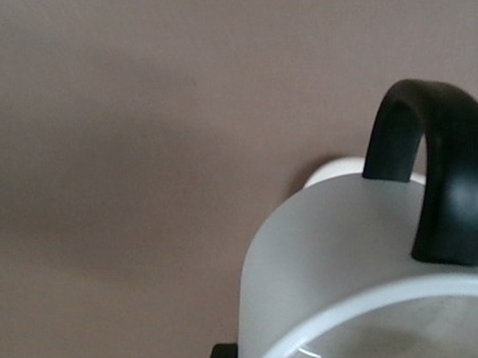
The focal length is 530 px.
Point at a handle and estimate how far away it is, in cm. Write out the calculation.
Pixel: (437, 109)
Endpoints: (415, 257), (449, 85)
Size in the image = √((449 - 415)² + (257 - 85)²) = 175 px
True size ≈ 4.0 cm
Distance = focal length × true size / size in the image = 530 × 4.0 / 175 = 12.1 cm
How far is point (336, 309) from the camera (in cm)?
11.0
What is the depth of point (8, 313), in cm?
35.4
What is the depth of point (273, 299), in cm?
13.2
